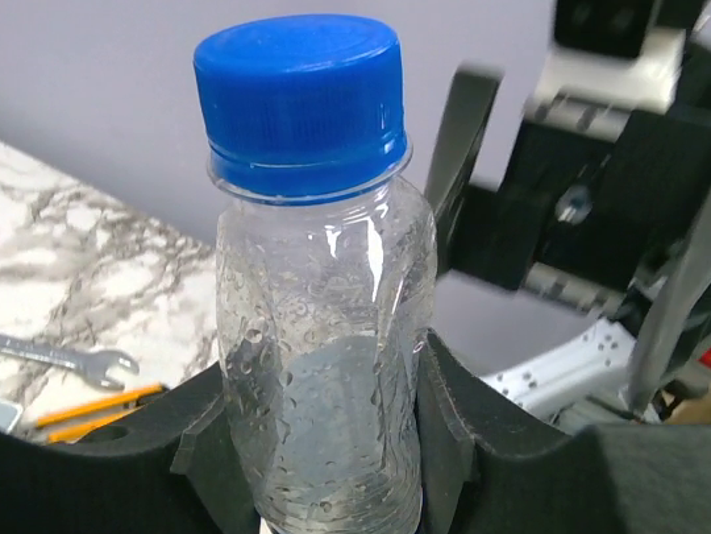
Prompt: How far is the point at (12, 497) from where the picture was taken?
A: 0.041 m
B: 0.061 m
Response: A

Prompt: Tell me how far into the scene the point at (618, 182) sits, measured from the camera.
A: 0.224 m
B: 0.451 m
C: 0.318 m
Response: A

Prompt: Give me the depth of the point at (551, 475).
A: 0.042 m
B: 0.071 m
Response: A

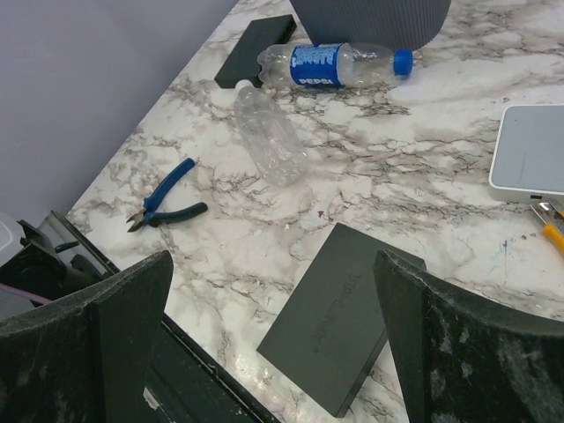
Prompt: How far is the point at (17, 129) from where the picture was taken?
A: 0.378 m
B: 1.044 m
C: 0.628 m
Response: C

Prompt: Tell me how far into the scene the point at (276, 111) sits, measured from the camera.
A: 0.320 m
B: 0.947 m
C: 0.550 m
D: 1.629 m
Response: C

Prompt: Give me the depth of the point at (431, 269).
A: 0.064 m
B: 0.334 m
C: 0.111 m
D: 0.193 m
Response: B

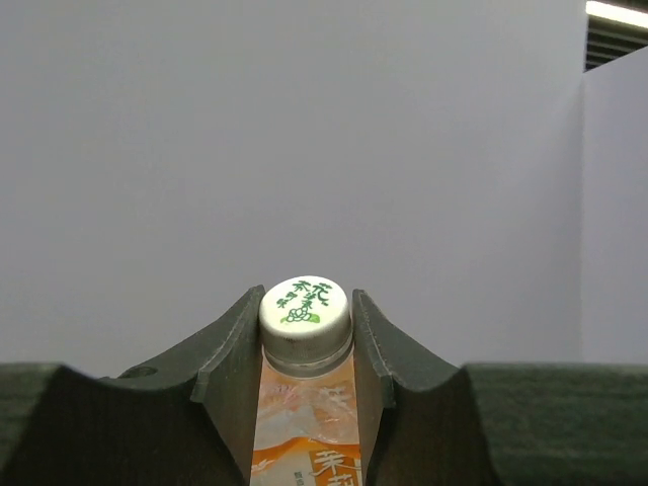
Prompt: How far is the point at (210, 414) from where the picture was taken?
A: 0.073 m
B: 0.007 m
C: 0.034 m
D: 0.016 m
Response: A

Prompt: Tell me how far into the scene the point at (278, 309) sits, measured from the camera.
A: 0.082 m
B: 0.126 m
Response: B

Prompt: Give me the depth of the point at (450, 176).
A: 1.250 m
B: 0.656 m
C: 4.535 m
D: 2.381 m
Response: B

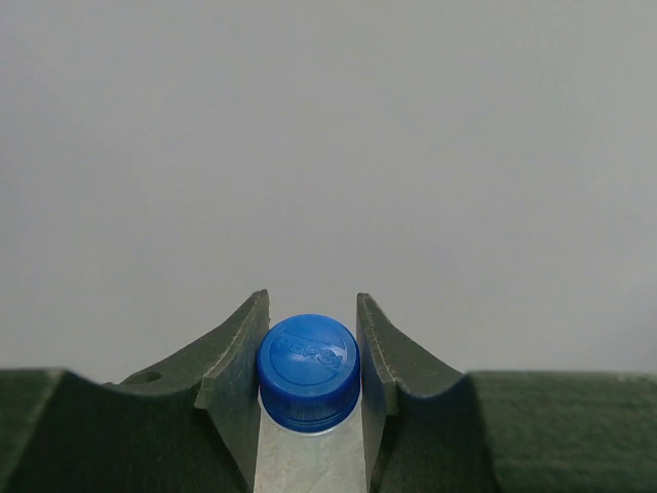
Prompt: How far is the point at (428, 84) from where the picture was taken?
A: 0.203 m
B: 0.093 m
C: 0.972 m
D: 0.444 m
Response: D

Prompt: Tell me how far into the scene the point at (494, 314) sits, measured from the camera.
A: 0.310 m
B: 0.516 m
Response: B

Prompt: Give me the depth of the point at (243, 38).
A: 0.191 m
B: 0.285 m
C: 0.427 m
D: 0.127 m
Response: C

